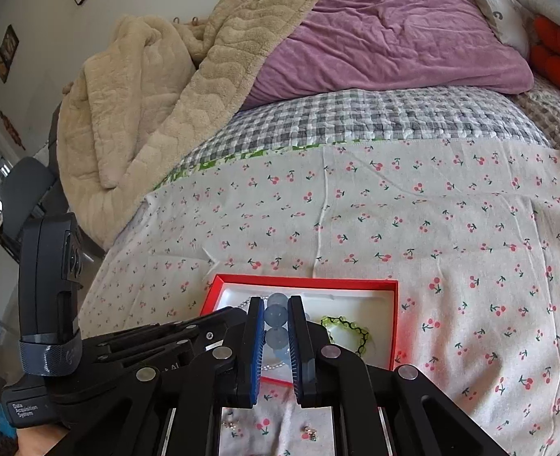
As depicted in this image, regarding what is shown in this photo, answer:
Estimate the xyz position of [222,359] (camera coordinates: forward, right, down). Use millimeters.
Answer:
(71, -18, 42)

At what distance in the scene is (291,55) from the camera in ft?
1.589

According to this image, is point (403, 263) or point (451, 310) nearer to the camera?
point (451, 310)

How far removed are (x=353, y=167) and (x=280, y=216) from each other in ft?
0.405

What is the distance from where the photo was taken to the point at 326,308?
0.209 metres

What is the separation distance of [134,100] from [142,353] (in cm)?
74.0

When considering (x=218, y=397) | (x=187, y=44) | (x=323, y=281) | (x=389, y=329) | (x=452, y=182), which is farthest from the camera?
(x=187, y=44)

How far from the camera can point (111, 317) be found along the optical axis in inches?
13.98

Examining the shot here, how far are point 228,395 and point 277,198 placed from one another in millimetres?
326

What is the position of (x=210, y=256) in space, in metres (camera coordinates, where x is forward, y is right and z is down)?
(0.339, -0.097, 0.040)

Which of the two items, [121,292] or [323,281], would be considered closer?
[323,281]

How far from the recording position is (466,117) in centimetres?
29.8

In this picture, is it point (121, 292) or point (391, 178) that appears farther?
point (121, 292)

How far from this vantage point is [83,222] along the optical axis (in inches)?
24.66

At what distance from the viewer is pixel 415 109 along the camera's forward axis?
1.151ft

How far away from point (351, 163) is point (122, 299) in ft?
1.447

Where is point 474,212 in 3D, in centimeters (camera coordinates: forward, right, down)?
(22.4, 22.2, -2.1)

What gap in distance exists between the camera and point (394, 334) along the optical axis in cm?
15.9

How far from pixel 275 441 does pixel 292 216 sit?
0.262m

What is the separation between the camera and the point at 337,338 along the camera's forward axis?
0.189 m

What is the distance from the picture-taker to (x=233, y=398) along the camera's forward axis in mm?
61

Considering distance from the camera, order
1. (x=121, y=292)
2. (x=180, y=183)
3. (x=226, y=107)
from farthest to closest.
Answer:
(x=226, y=107) > (x=180, y=183) > (x=121, y=292)

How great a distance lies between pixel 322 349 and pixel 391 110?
1.385ft
